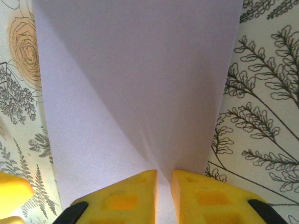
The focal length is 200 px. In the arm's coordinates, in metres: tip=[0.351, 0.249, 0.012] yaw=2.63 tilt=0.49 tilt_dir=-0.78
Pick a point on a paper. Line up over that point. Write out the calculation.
Paper: at (138, 56)
Going straight down, the gripper lands at: (167, 178)
Error right in the image ≈ -0.012 m
Error up in the image ≈ 0.055 m
Image right, in the arm's axes = (cos(yaw), sin(yaw)) = (cos(2.63), sin(2.63)) = (-0.872, 0.490)
Image up, in the arm's axes = (-sin(yaw), cos(yaw)) = (-0.490, -0.872)
Move = error right × image right + error up × image up = -0.012 × (-0.872, 0.490) + 0.055 × (-0.490, -0.872) = (-0.016, -0.054) m
New position = tip + move = (0.351, 0.249) + (-0.016, -0.054) = (0.335, 0.195) m
Length of the move = √((-0.016)² + (-0.054)²) = 0.056 m
Lined up already (within 0.02 m)? 0.056 ≥ 0.02, so no
